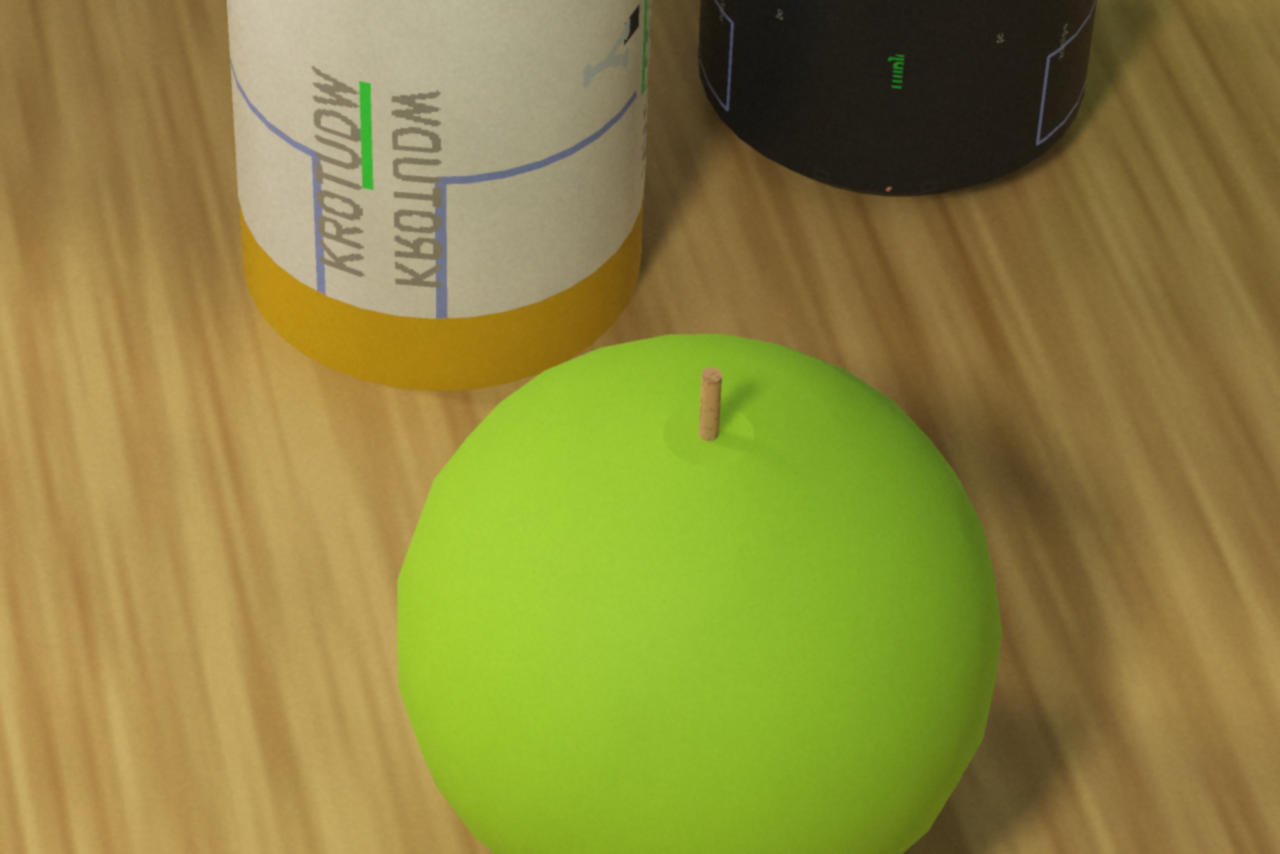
(1) Estimate the real-world distance between the spot at pixel (653, 681) and the spot at pixel (861, 31). [inches]
Solution: 6.1
(2) Less than 40 in between the lens and the spot at pixel (1151, 570)? Reply YES or NO.
Solution: YES.
(3) What distance separates the spot at pixel (653, 681) from the camera (inches)?
Solution: 18.7
(4) From the camera's point of view, is the spot at pixel (838, 595) or the spot at pixel (861, 31) farther away?
Solution: spot at pixel (861, 31)
(5) What's the depth to the spot at pixel (392, 621) (inches)?
Solution: 22.1
(6) Depth of the spot at pixel (386, 597) from the viewer (inches)?
Solution: 22.2
